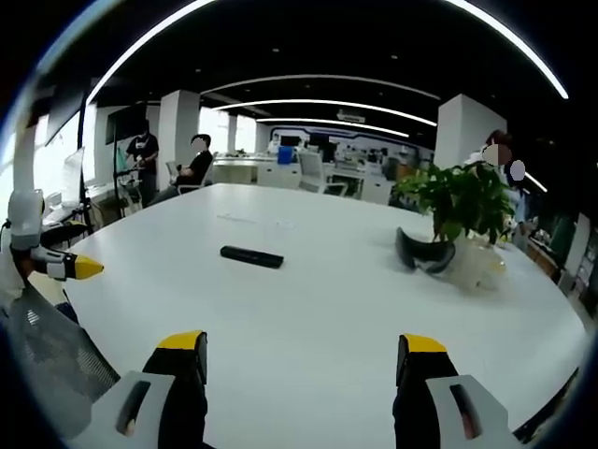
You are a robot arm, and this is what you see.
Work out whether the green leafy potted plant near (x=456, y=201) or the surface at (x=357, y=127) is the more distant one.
The surface at (x=357, y=127)
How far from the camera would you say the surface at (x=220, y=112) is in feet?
14.9 feet
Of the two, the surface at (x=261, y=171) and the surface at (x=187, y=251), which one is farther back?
The surface at (x=261, y=171)
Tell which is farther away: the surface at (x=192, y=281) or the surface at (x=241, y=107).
The surface at (x=241, y=107)
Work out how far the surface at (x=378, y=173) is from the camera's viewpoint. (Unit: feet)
9.7 feet
